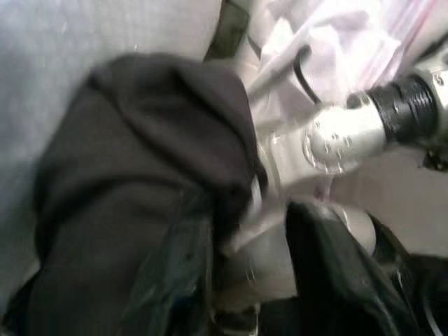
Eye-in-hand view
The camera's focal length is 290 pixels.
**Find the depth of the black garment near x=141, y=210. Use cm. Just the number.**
13.0

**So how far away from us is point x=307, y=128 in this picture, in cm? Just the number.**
19.6

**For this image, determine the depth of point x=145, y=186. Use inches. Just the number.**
5.4

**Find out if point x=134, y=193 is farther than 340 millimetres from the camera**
No.

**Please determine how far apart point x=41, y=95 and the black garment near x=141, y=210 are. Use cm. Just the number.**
7.3

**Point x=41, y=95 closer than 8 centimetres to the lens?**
No.

